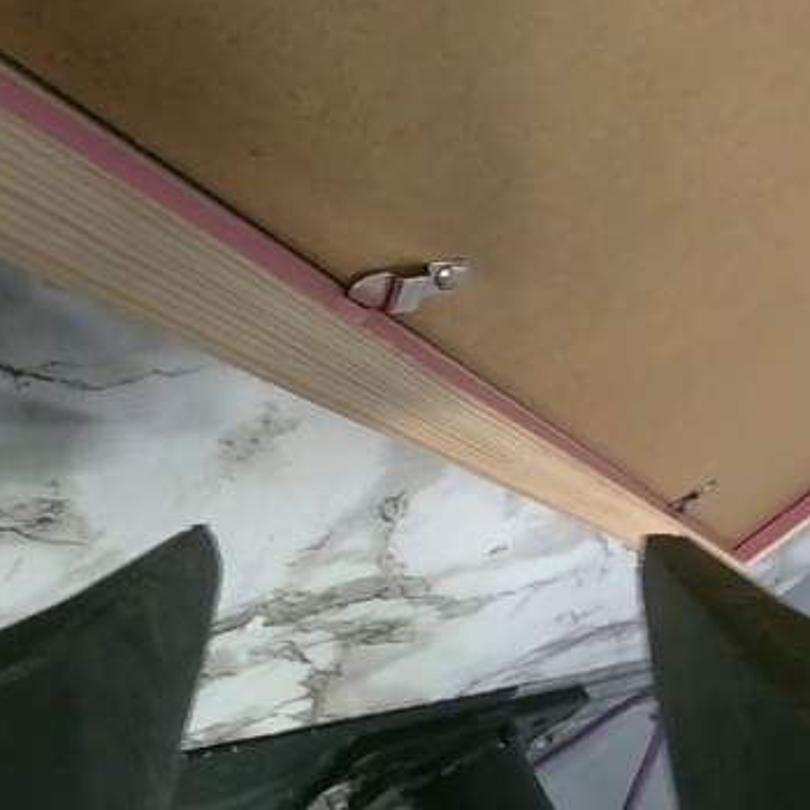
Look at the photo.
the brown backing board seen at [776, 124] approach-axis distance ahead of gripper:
70 millimeters
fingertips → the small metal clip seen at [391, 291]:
40 millimeters
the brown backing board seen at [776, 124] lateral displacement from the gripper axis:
right 65 millimeters
